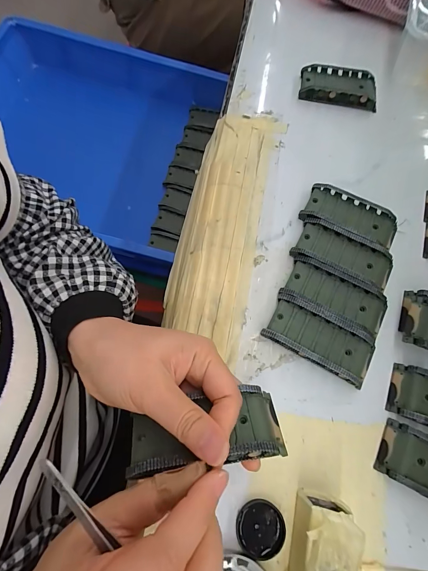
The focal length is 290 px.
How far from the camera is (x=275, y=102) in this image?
358 millimetres

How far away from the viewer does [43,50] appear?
0.528 meters

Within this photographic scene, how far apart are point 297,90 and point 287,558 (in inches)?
18.68

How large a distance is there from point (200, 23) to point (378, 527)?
0.889 metres

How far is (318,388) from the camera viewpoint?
0.256 m

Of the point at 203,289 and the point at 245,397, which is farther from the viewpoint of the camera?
the point at 203,289

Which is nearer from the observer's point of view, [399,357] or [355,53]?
[399,357]

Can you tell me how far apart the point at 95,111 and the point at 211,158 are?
419 mm

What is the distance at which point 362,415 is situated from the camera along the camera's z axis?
249 millimetres

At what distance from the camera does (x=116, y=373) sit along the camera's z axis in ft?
0.566

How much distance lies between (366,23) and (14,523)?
2.156 feet

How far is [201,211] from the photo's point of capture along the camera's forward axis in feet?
0.995

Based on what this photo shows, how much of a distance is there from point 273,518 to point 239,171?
12.48 inches

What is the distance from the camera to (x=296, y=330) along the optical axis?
26.0 cm

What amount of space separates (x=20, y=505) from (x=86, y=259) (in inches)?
6.78

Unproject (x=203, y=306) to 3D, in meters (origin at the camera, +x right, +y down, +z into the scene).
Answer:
(-0.010, 0.019, 0.267)

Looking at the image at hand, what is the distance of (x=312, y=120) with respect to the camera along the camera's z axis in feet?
1.178

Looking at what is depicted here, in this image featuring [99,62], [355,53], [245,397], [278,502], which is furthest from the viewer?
[99,62]

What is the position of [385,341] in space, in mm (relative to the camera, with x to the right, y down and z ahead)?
(159, 52, 269)

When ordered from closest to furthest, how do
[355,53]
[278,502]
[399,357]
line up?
[278,502]
[399,357]
[355,53]

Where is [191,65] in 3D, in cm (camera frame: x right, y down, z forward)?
(-3.8, -37.7, 50.3)

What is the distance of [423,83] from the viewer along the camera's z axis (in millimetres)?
374

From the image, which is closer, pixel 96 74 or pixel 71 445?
pixel 71 445
